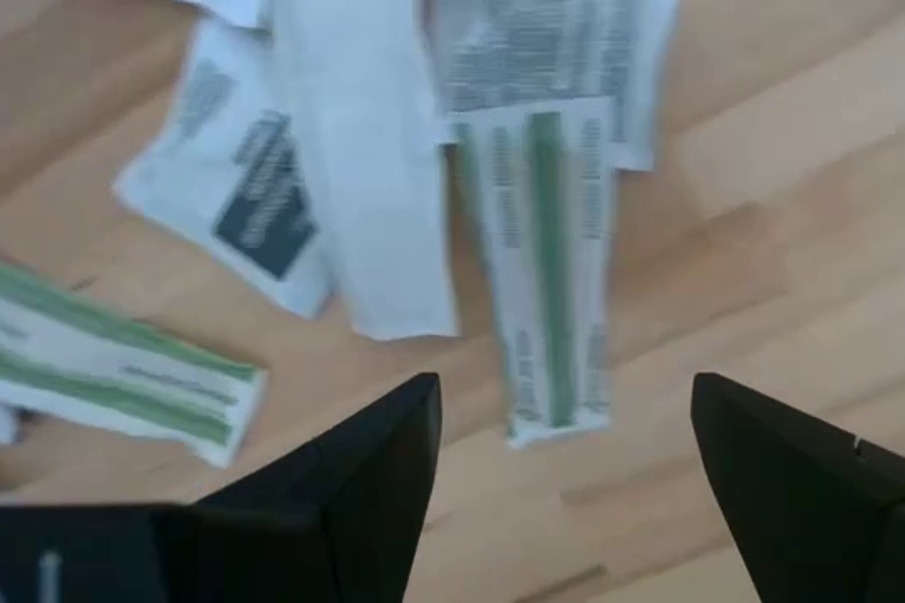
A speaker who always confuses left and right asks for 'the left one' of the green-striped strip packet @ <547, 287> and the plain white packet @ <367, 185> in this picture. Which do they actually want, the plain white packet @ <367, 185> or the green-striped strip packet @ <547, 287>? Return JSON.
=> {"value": "the green-striped strip packet"}
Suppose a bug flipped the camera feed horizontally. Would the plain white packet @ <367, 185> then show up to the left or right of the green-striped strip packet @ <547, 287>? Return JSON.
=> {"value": "right"}
